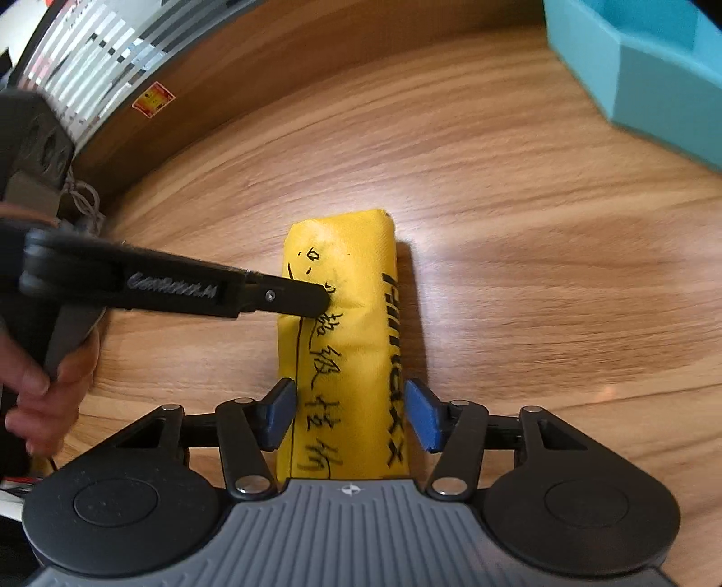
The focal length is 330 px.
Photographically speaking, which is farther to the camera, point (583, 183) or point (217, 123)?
point (217, 123)

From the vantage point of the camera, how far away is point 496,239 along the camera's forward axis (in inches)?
8.26

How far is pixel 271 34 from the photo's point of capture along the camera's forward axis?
11.69 inches

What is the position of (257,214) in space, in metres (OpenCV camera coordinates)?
(-0.093, -0.094, 0.317)

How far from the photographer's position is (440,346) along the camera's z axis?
0.672 feet

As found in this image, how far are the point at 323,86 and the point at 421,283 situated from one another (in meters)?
0.303

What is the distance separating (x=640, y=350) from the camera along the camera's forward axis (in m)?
0.148

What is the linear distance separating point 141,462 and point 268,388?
18.9 cm

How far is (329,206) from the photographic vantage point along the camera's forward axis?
0.916 ft

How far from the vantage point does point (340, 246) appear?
0.653 ft

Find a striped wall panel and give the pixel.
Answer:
(90, 77)

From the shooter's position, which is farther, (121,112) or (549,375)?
(121,112)

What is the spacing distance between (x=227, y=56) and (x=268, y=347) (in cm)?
36.8

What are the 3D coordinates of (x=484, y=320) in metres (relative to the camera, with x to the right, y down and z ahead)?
(0.082, 0.007, 0.198)

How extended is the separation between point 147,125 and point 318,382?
1.629 feet

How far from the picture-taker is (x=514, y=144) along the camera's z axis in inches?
8.83

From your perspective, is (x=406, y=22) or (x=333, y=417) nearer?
(x=333, y=417)

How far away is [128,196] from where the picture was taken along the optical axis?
0.522 m
